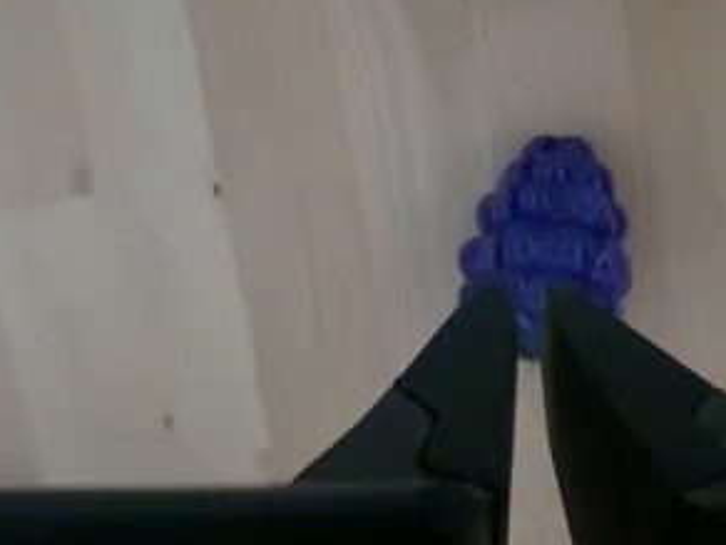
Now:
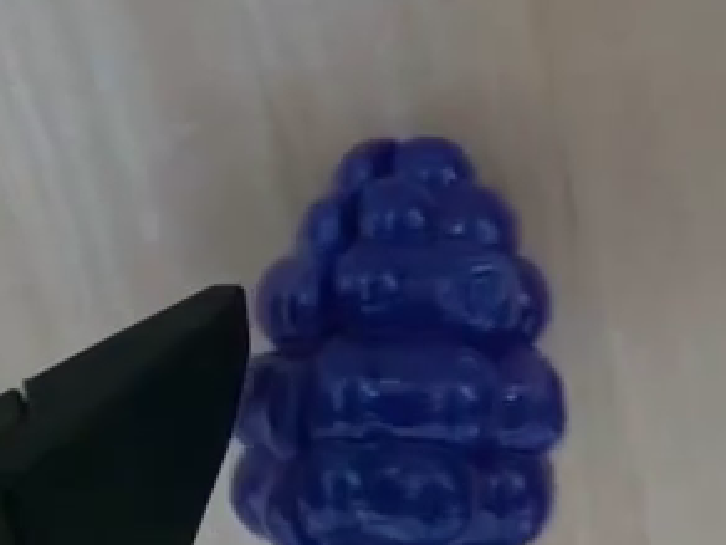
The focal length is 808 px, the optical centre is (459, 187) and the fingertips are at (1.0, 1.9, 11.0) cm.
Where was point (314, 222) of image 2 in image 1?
[509, 172]
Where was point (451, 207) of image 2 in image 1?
[580, 170]
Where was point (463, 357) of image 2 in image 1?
[579, 236]
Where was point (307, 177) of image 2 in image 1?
[506, 150]
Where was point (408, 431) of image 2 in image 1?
[550, 261]
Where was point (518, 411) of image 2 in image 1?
[606, 266]
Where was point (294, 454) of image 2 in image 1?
[492, 273]
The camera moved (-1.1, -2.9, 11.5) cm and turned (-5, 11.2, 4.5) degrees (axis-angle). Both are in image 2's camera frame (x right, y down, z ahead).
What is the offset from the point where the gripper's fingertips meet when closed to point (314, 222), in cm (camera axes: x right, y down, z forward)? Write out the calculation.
Same point in image 1: (509, 172)
Lens distortion: small
With the camera's turn undone = (509, 172) rotated by (5, -11.2, -4.5) degrees = (346, 103)
Disparity in y = 103 − 222 = -119 px
Pixels from centre = 103 − 187 = -84 px
Depth = (focal length × move down − pixels from centre × move ahead) / disparity = (808 × (-2.9) − (-84) × 11.5) / (-119) = (-2343.2 − (-966)) / (-119) = -1377.2 / (-119) = 11.6 cm
Right of the camera = (x − centre x) × depth / focal length = (314 − 459) × 11.6 / 808 = -2.1 cm
Down from the camera = (y − centre y) × depth / focal length = (222 − 187) × 11.6 / 808 = 0.5 cm
From the fingertips = (right, down, depth) − fingertips = (-2.1, 0.5, 11.6) − (1.0, 1.9, 11.0) = (-3.1, -1.4, 0.6) cm
Between the fingers? maybe
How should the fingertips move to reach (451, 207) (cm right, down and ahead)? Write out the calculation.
Same point in image 1: (580, 170)
Lens distortion: small
With the camera's turn undone = (580, 170) rotated by (5, -11.2, -4.5) degrees = (417, 96)
Disparity in y = 96 − 207 = -111 px
Pixels from centre = 96 − 187 = -91 px
Depth = (focal length × move down − pixels from centre × move ahead) / disparity = (808 × (-2.9) − (-91) × 11.5) / (-111) = (-2343.2 − (-1046.5)) / (-111) = -1296.7 / (-111) = 11.7 cm
Right of the camera = (x − centre x) × depth / focal length = (451 − 459) × 11.7 / 808 = -0.1 cm
Down from the camera = (y − centre y) × depth / focal length = (207 − 187) × 11.7 / 808 = 0.3 cm
From the fingertips = (right, down, depth) − fingertips = (-0.1, 0.3, 11.7) − (1.0, 1.9, 11.0) = (-1.1, -1.6, 0.7) cm
Between the fingers? maybe
